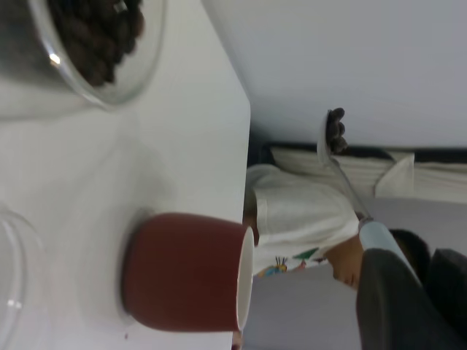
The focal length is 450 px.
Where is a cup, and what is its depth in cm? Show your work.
Position in the image: (187, 278)
Edge pixels: (183, 331), (192, 215)
Size in pixels = √((192 − 183)² + (331 − 215)²) = 116 px
True size ≈ 8.7 cm
Distance = focal length × true size / size in pixels = 450 × 8.7 / 116 = 33.7 cm
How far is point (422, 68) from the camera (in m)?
0.705
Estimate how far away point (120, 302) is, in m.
0.337
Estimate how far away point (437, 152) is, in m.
1.308
